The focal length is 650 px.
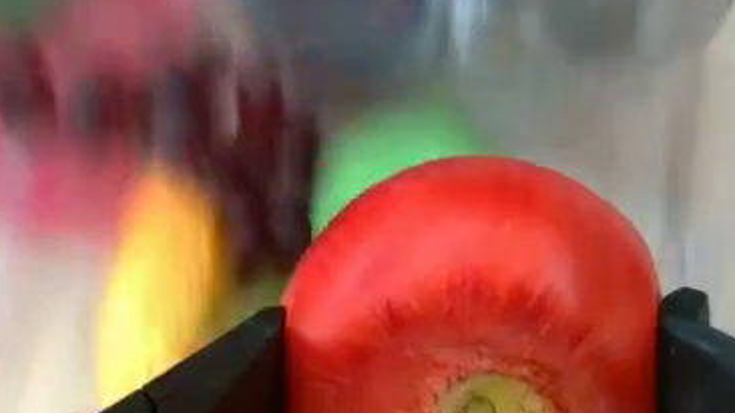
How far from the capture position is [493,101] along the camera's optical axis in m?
0.292

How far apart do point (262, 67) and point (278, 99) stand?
16 millimetres

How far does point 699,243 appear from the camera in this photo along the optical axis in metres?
0.255

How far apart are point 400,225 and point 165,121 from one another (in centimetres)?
18.3

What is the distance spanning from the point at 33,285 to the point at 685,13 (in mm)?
342

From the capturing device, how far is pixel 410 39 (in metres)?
0.277

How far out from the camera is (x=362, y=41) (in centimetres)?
25.9

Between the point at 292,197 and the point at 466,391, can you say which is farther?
the point at 292,197

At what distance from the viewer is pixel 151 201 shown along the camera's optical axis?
0.863 ft

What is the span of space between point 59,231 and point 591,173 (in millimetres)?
266

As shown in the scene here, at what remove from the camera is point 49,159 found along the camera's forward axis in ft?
1.160

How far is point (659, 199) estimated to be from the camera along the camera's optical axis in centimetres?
26.3

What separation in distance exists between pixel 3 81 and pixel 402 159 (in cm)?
27.0

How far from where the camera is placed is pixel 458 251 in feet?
0.314

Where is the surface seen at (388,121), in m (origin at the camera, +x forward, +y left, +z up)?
(0.227, -0.008, 0.030)

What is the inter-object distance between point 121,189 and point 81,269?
46 millimetres

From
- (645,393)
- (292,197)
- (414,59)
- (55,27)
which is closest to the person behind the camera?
(645,393)

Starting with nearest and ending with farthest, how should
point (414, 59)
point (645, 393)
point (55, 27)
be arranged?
point (645, 393) < point (414, 59) < point (55, 27)

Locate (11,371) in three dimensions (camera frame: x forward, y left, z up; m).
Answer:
(0.336, 0.180, -0.084)

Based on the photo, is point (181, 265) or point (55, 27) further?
point (55, 27)

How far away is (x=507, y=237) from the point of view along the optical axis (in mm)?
96

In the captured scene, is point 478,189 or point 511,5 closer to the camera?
point 478,189

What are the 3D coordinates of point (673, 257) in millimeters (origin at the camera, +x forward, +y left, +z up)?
(257, -124, -21)
